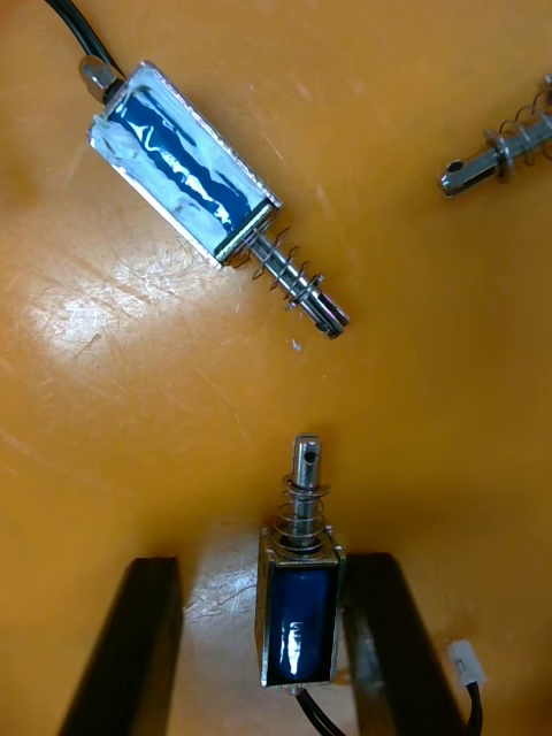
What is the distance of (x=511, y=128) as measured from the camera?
0.252 ft

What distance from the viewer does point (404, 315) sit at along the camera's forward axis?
8.7cm

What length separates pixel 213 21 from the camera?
0.257 feet

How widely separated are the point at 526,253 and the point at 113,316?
8.0cm

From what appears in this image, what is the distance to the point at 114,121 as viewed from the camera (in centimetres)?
7.0

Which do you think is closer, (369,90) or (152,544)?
(369,90)

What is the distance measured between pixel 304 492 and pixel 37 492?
0.061 m

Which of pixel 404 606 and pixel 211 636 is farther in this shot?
pixel 211 636

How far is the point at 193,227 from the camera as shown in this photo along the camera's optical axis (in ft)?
0.240

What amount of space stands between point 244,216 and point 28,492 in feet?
0.261

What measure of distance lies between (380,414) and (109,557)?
0.230 feet

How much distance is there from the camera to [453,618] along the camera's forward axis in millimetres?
101

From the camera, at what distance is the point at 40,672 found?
114 millimetres

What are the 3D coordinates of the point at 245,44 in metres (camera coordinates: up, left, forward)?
(0.055, 0.003, 0.079)

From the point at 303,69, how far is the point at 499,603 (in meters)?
0.116

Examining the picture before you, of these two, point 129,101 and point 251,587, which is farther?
point 251,587

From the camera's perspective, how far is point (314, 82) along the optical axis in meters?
0.079

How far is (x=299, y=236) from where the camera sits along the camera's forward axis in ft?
0.279

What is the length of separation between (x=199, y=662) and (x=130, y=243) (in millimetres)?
100

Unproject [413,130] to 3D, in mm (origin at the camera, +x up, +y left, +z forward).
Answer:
(40, -26, 79)

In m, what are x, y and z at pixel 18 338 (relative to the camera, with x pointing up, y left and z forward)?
(0.004, 0.052, 0.094)
